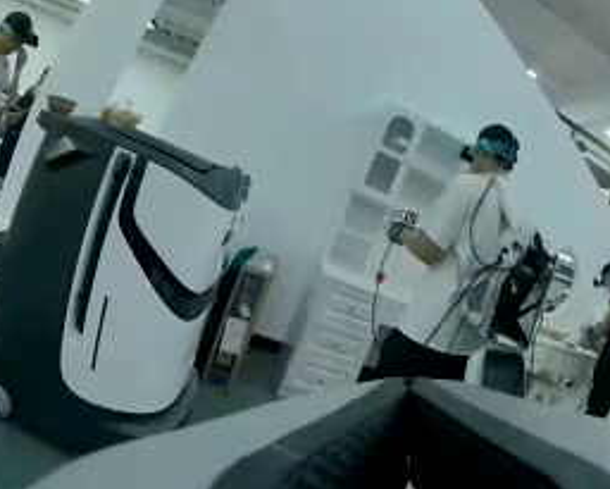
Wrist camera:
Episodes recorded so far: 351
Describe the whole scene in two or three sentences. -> The view is tilted and shows a bright indoor space with pale walls, a large rounded machine on the left and a shelving unit with drawers further back. A person with cables and equipment on their back stands near the shelves, facing away from the camera. Other people are partly visible at the left and right edges.
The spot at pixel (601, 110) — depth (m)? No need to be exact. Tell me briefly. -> Its depth is about 5.2m.
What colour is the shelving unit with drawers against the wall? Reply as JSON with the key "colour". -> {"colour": "white"}
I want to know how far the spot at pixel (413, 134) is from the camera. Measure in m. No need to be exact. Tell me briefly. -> The depth is 2.1m.
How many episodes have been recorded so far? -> So far, 351 episodes have been recorded.
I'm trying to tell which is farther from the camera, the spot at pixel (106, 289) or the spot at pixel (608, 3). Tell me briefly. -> The spot at pixel (608, 3), by depth.
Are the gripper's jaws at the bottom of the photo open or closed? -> They look closed.
